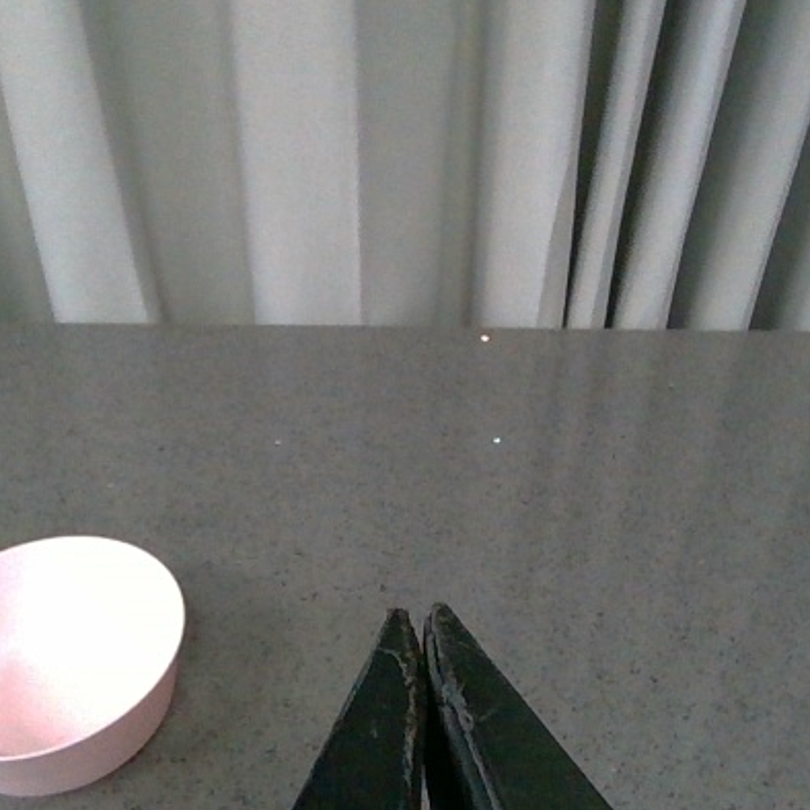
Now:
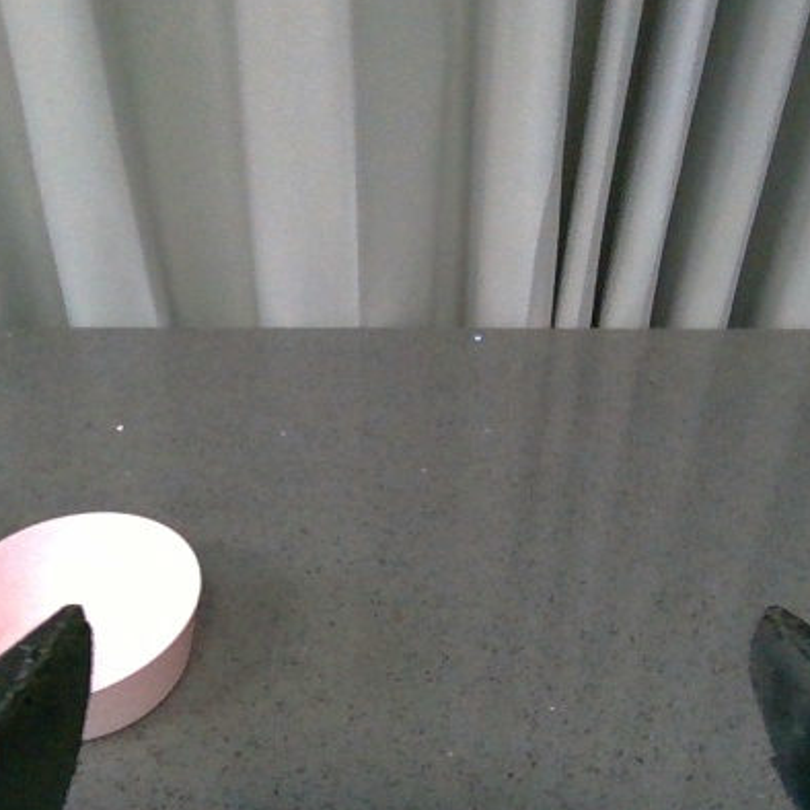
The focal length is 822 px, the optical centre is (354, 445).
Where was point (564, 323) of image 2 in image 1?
[576, 323]
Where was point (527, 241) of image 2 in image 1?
[539, 237]
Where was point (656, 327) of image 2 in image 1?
[674, 329]
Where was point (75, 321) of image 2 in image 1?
[60, 316]
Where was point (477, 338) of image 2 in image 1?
[485, 338]
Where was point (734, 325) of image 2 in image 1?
[757, 327]
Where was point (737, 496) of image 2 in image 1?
[763, 517]
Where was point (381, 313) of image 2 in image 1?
[383, 310]
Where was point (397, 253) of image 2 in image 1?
[401, 249]
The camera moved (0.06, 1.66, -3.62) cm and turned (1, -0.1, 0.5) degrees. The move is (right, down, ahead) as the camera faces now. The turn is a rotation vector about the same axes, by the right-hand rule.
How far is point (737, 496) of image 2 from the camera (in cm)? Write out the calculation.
Same point in image 1: (763, 517)
Lens distortion: small
With the camera's turn undone = (763, 517) rotated by (-1, 0.1, -0.5) degrees = (766, 528)
Shift in y = 528 - 496 = 32 px
Pixels from centre = 528 - 445 = 83 px
Depth = (focal length × move down - pixels from centre × move ahead) / shift = (822 × 1.66 - 83 × (-3.62)) / 32 = (1364.52 - (-300.46)) / 32 = 1664.98 / 32 = 52.0 cm
